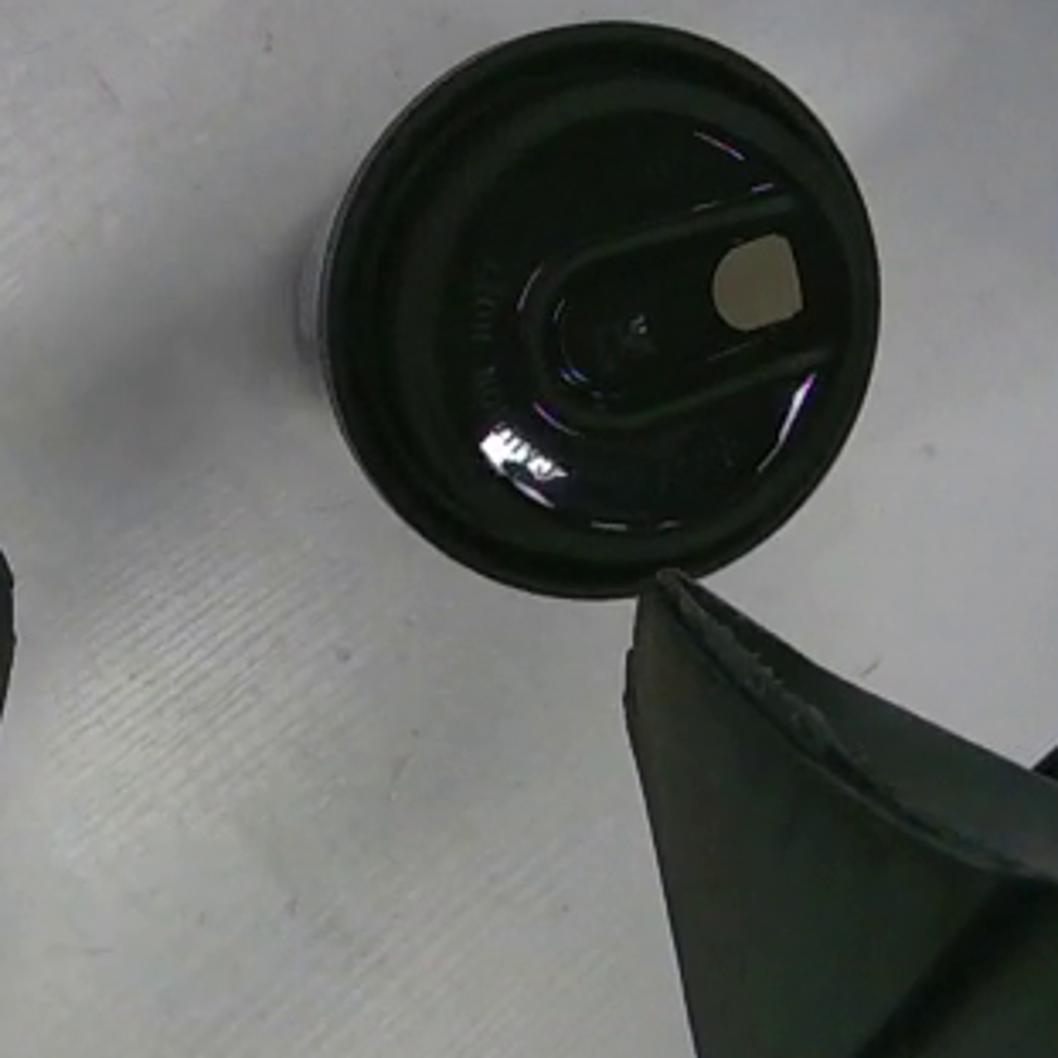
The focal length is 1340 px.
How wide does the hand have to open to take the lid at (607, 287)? 8.6 centimetres
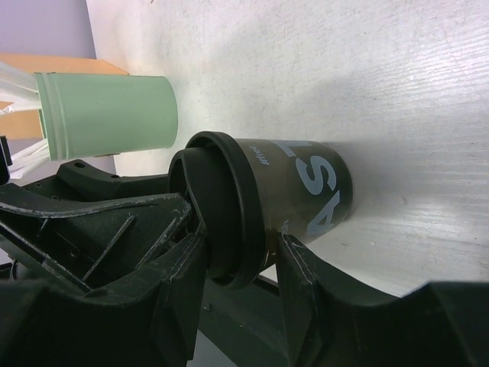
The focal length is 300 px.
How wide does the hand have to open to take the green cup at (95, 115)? 9.9 centimetres
